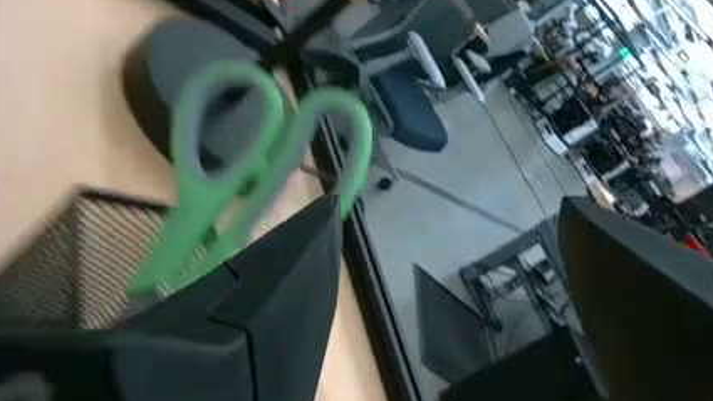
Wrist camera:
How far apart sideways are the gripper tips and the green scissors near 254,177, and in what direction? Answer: Left: 6.1 centimetres.
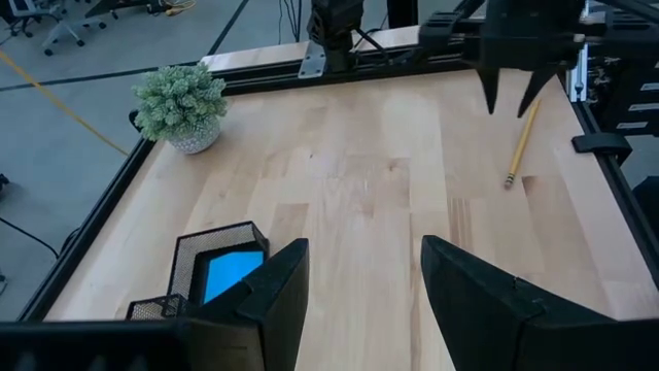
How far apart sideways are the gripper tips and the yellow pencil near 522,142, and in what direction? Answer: Right: 25.1 centimetres.
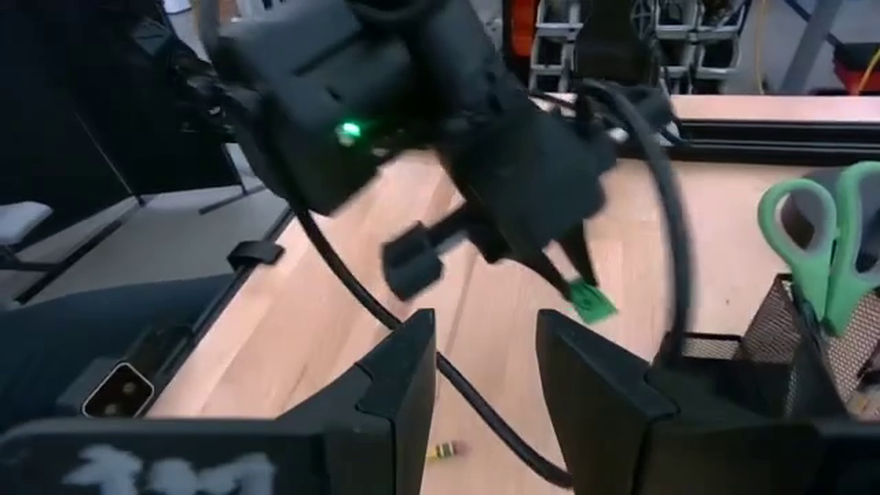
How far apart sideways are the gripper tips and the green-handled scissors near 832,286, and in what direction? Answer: Right: 21.6 centimetres.
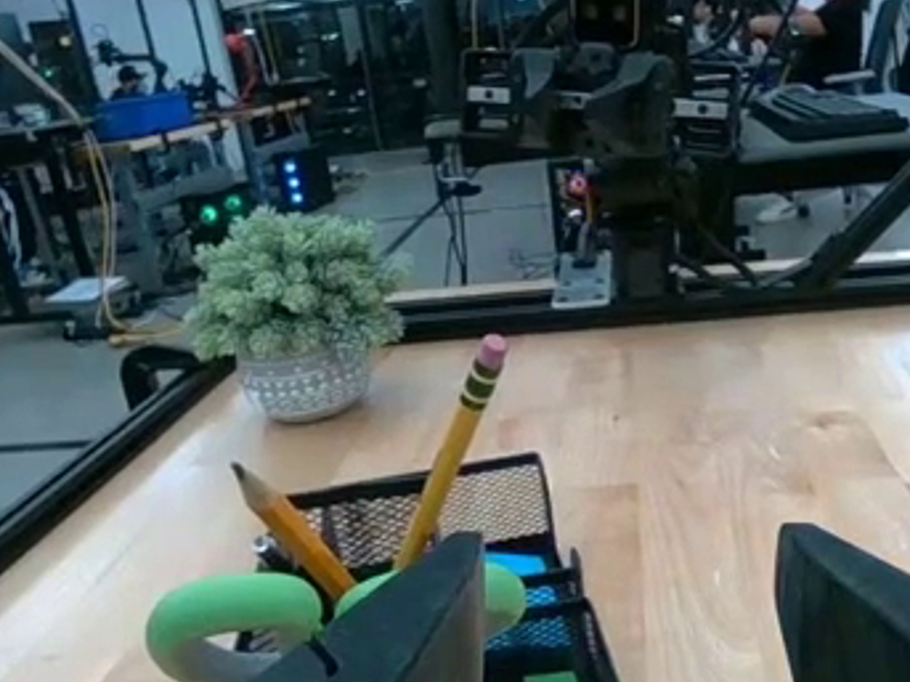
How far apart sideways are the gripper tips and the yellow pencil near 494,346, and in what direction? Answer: Left: 2.4 centimetres.
